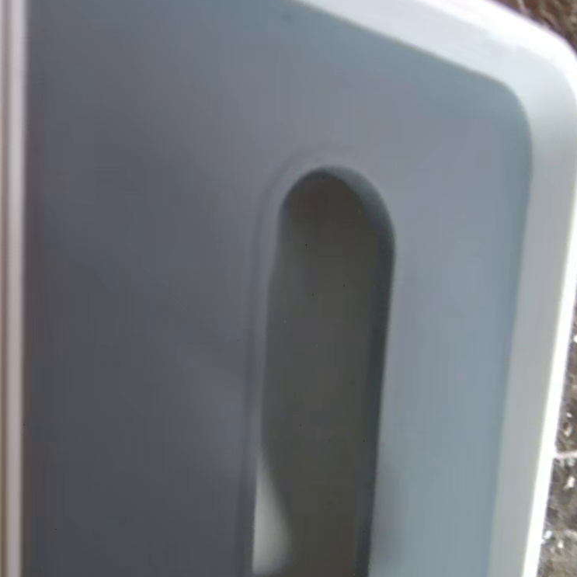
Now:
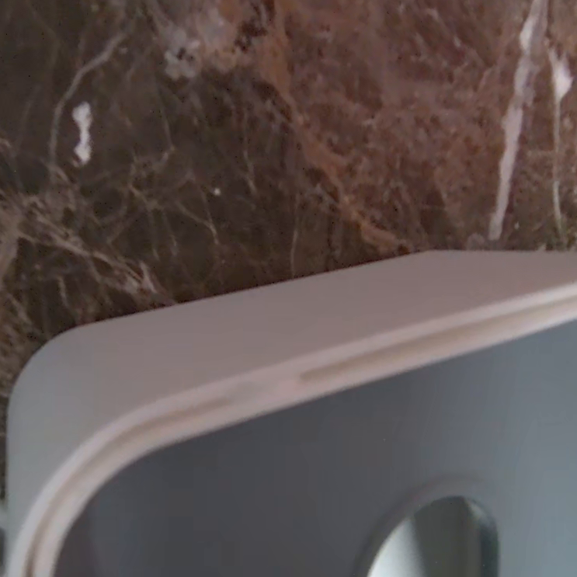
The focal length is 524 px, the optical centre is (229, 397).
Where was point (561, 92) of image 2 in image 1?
out of view
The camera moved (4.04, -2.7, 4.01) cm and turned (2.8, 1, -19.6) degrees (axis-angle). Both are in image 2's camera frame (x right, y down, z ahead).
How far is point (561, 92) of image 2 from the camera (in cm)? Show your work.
In image 1: out of view, so can't triangulate
Depth by eye ≈ 13.9 cm
